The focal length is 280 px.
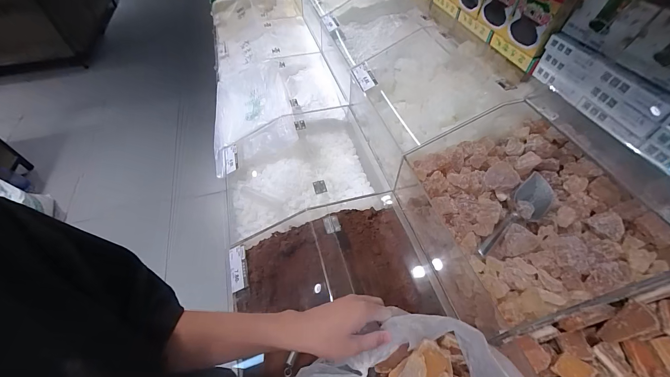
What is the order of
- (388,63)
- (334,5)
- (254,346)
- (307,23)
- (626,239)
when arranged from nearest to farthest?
(254,346) → (626,239) → (388,63) → (334,5) → (307,23)

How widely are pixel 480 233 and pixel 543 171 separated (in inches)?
7.46

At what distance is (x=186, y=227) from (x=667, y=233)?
2514mm

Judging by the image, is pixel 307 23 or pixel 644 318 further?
pixel 307 23

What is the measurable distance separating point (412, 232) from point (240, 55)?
0.99m

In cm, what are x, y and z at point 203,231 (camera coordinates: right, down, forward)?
(-105.1, 34.4, 227.4)

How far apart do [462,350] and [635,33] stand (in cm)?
54.1

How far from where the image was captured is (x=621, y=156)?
0.49 meters

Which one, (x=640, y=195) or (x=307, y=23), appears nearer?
(x=640, y=195)

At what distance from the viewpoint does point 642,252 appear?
436 millimetres

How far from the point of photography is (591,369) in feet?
1.28

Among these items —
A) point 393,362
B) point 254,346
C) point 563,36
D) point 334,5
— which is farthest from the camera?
point 334,5

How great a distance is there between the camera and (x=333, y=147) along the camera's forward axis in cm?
86.3

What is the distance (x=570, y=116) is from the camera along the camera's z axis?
21.21 inches

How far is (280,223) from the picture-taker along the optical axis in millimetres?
666

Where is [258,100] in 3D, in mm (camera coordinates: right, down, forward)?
(-236, -270, 874)

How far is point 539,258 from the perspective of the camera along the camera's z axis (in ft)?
1.47

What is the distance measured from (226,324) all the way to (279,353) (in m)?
0.23

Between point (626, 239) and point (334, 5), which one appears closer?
point (626, 239)

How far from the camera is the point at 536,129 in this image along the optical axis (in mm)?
567

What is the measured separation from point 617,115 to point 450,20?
1.659 feet

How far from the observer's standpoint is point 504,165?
0.52m

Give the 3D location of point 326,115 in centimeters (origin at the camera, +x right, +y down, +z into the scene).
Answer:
(-2.4, -21.9, 86.0)
